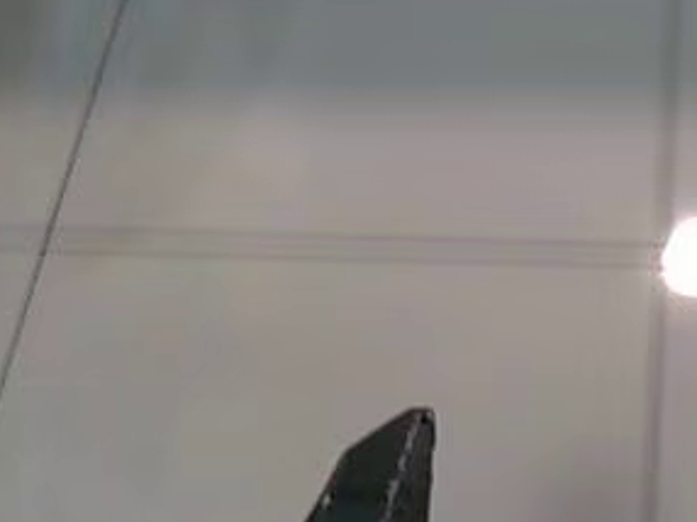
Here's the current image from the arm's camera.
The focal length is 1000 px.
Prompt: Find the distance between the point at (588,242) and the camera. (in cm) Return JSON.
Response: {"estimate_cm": 81.0}

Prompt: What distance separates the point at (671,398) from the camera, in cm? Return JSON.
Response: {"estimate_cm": 74.1}

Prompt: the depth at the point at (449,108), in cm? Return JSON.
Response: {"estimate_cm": 90.4}

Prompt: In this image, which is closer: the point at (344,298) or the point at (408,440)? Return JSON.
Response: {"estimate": "point at (408,440)"}

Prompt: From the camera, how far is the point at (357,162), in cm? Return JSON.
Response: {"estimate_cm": 90.6}

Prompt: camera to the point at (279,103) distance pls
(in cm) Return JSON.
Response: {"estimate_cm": 96.3}

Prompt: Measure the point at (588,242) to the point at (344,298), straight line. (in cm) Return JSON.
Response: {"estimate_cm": 21.0}

